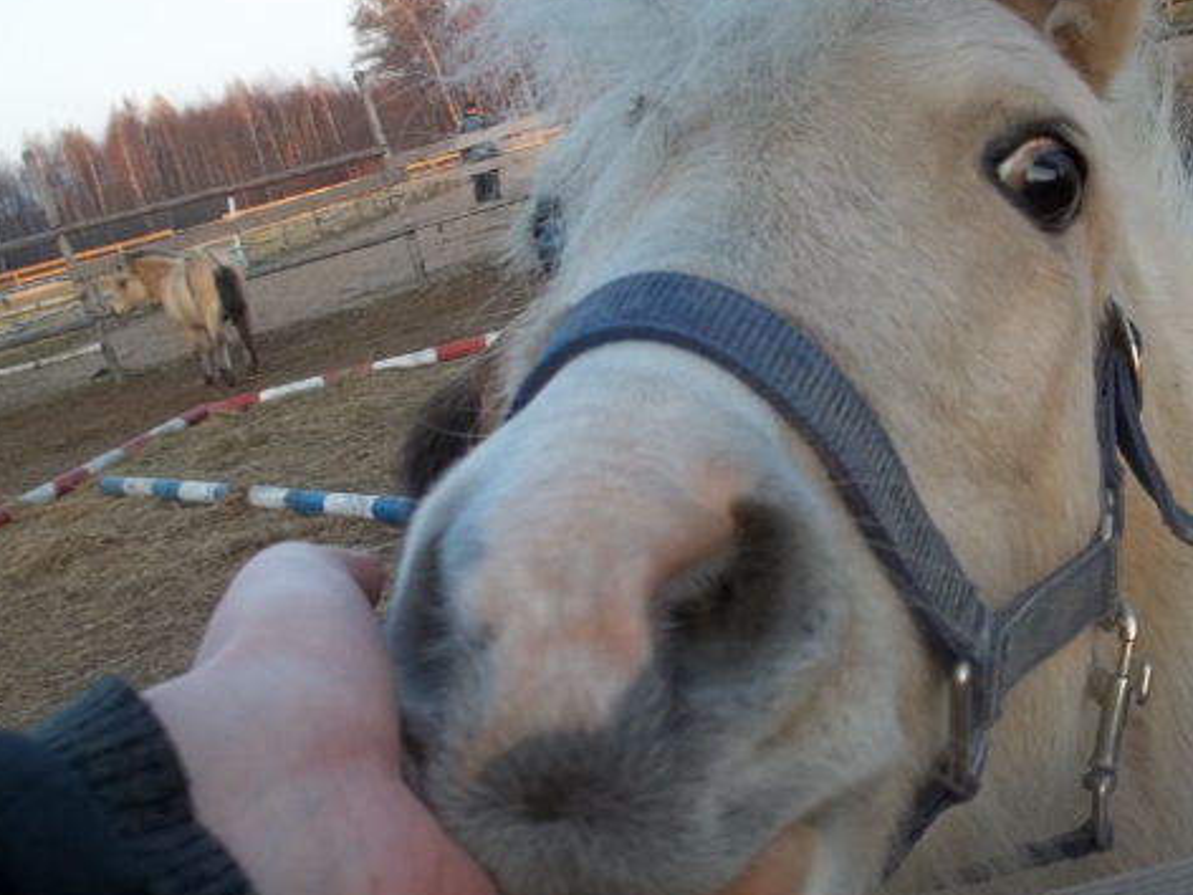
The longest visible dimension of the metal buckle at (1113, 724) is 7.0 centimetres.
